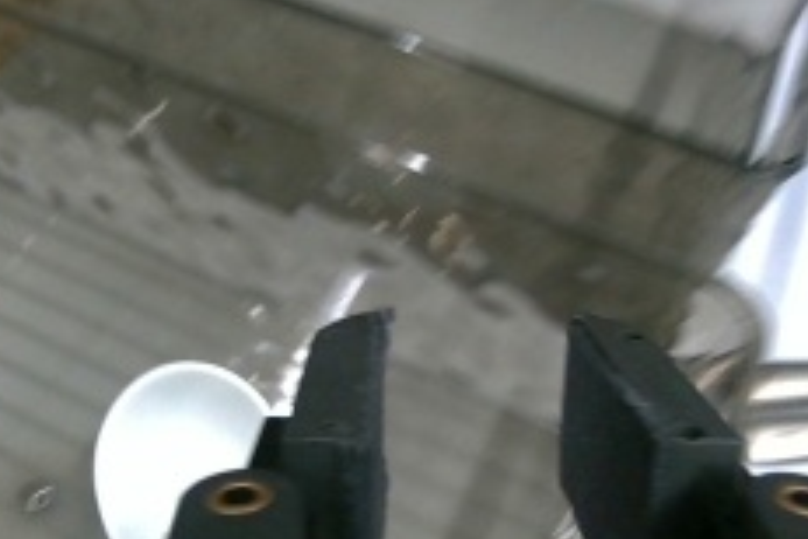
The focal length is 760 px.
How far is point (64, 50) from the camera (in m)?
0.170
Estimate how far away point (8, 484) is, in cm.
18.6
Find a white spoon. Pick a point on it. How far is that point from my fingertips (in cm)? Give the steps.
Where the fingertips would meet: pixel (474, 379), depth ≈ 11.4 cm
White spoon: pixel (183, 421), depth ≈ 17.7 cm
Ahead = object depth - fingertip depth = 17.7 - 11.4 = 6.3 cm
Right of the fingertips ≈ -6.2 cm
Down from the fingertips ≈ 1.4 cm
Straight-line distance = √(ahead² + right² + down²) = √(6.3² + (-6.2)² + 1.4²) = 8.9 cm
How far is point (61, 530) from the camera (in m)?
0.181
